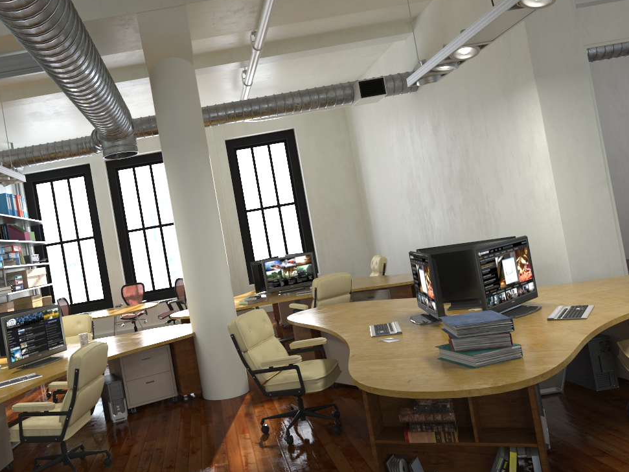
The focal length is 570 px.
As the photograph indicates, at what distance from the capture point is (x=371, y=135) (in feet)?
38.6

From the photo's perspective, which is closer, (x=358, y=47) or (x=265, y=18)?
(x=265, y=18)

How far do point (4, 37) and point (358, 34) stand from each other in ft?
17.1

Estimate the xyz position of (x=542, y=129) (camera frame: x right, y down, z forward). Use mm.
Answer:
(2290, -1095, 6502)

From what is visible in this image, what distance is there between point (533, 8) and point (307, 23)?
14.1ft

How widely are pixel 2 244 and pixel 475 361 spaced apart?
28.5ft

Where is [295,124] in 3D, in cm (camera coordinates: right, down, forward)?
(-45, -248, 1302)

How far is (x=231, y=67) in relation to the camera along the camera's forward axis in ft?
28.7

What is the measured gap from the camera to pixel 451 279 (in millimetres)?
5357

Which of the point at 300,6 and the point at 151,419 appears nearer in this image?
the point at 151,419

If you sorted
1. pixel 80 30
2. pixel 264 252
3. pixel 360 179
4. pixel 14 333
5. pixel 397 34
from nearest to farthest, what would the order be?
1. pixel 80 30
2. pixel 14 333
3. pixel 397 34
4. pixel 360 179
5. pixel 264 252

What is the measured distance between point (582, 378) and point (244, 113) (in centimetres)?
562

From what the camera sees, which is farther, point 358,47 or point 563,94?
point 358,47

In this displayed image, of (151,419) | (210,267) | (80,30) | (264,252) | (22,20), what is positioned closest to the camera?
(22,20)

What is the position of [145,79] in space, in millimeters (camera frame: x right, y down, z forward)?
(-2519, -2365, 8361)

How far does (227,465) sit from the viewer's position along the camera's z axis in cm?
423

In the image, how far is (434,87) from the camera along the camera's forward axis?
8709 millimetres

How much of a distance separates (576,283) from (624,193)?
7.86 m

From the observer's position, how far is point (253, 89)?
1087cm

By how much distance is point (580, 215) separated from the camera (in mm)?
6526

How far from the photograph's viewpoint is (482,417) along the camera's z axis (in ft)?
11.3

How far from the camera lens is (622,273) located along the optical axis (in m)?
6.59

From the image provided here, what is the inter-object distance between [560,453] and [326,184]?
9.61 meters
